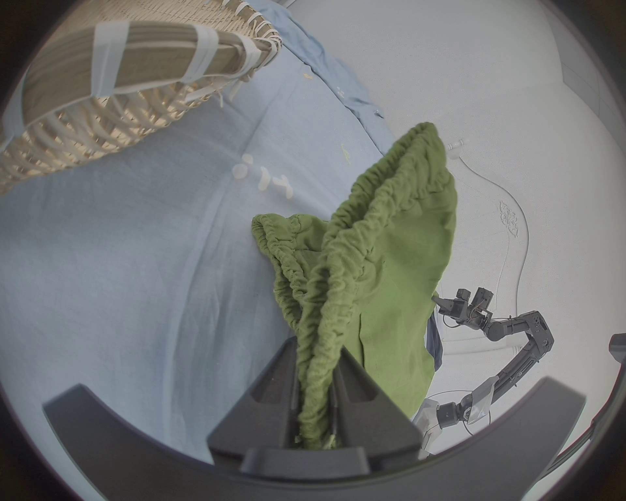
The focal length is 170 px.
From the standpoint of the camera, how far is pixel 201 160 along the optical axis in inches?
3.46

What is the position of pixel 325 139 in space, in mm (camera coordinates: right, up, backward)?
(20, 176, -238)

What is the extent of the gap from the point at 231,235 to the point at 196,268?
0.094 ft

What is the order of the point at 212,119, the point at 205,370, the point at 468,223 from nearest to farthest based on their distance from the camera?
1. the point at 205,370
2. the point at 212,119
3. the point at 468,223

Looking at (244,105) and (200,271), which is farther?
(244,105)

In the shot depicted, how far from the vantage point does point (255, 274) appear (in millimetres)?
102

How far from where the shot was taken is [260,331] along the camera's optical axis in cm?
9.5

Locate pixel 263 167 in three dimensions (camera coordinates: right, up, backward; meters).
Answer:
(-0.040, 0.068, -0.128)

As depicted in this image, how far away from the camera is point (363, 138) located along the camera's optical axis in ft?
1.460

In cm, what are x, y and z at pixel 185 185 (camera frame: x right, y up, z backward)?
(-7.3, 3.8, -7.9)

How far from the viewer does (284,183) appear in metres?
0.142

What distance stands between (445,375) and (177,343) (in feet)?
3.702

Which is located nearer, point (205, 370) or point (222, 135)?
point (205, 370)

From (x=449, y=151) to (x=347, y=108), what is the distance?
3.596ft

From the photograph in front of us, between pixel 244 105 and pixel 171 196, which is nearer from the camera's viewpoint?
pixel 171 196

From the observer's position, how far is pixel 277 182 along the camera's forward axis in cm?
13.6

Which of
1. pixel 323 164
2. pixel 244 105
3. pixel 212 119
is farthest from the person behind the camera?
pixel 323 164

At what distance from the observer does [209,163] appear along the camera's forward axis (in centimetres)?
9.2

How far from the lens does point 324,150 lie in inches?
8.70

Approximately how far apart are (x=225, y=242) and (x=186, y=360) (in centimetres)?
6.7

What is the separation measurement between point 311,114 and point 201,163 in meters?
0.227

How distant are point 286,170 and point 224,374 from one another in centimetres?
16.3

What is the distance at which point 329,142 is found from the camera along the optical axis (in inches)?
9.57
